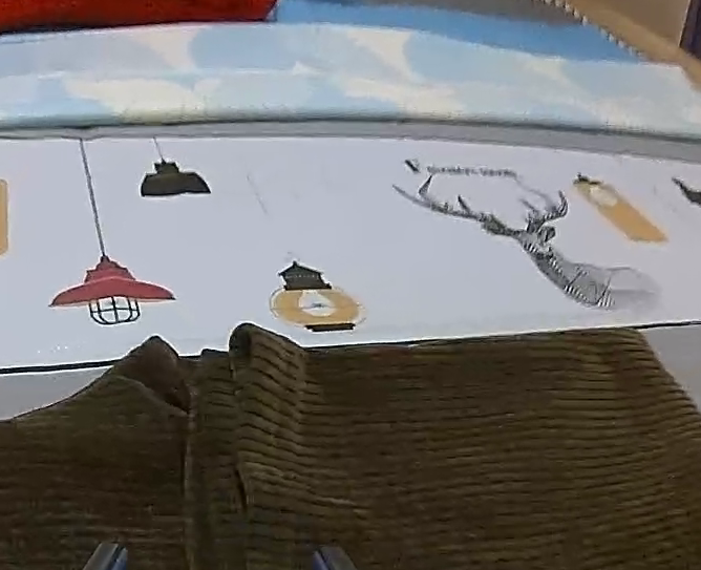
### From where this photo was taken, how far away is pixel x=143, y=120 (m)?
roughly 0.775 metres

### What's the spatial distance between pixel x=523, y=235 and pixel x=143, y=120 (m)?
roughly 0.392 metres

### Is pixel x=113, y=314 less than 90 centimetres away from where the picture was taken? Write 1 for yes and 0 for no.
1

